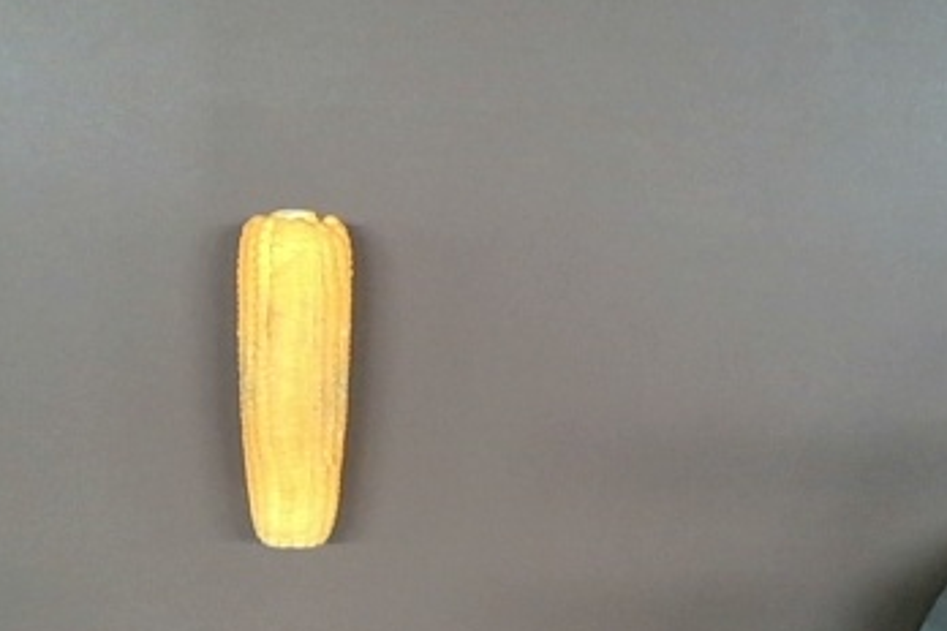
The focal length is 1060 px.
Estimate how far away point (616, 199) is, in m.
0.50
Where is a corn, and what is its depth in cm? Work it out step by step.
Position in the image: (295, 254)
Edge pixels: (293, 210), (293, 548)
Size in the image = 548 - 210 = 338 px
Physical size: about 15.5 cm
Distance from the camera = focal length * physical size / size in the image = 1060 * 15.5 / 338 = 48.6 cm
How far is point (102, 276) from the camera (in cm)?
50.1
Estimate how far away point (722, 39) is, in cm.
48.3
